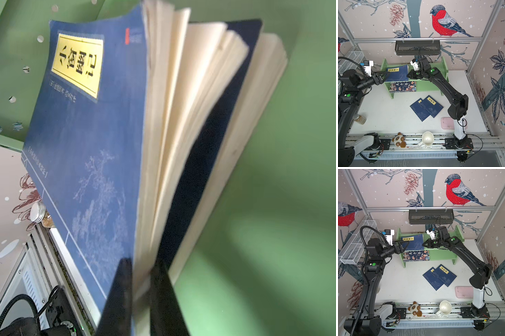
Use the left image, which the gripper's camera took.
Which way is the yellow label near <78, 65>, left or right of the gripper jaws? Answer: left
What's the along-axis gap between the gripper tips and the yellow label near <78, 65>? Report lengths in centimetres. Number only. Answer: 10.6
